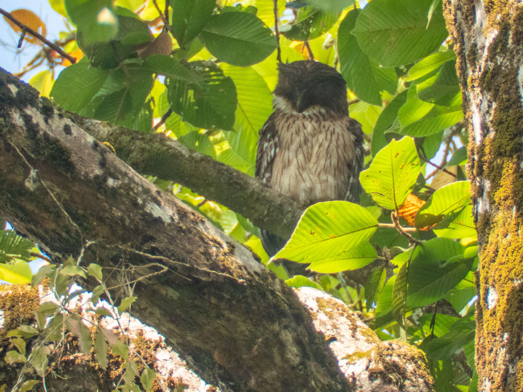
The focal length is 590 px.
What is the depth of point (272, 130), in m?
1.72
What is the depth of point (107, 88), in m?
1.19
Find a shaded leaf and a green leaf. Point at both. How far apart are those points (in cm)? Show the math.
Shaded leaf: at (362, 66), depth ≈ 131.2 cm
Green leaf: at (248, 110), depth ≈ 147.4 cm
Offset across the image ≈ 26.8 cm
Depth offset = 147.4 - 131.2 = 16.2 cm
Straight-line distance = sqrt(offset across the image^2 + depth offset^2) = sqrt(26.8^2 + 16.2^2) = 31.3 cm
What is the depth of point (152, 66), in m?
1.13
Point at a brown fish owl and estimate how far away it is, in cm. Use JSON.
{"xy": [309, 140], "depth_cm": 166.6}
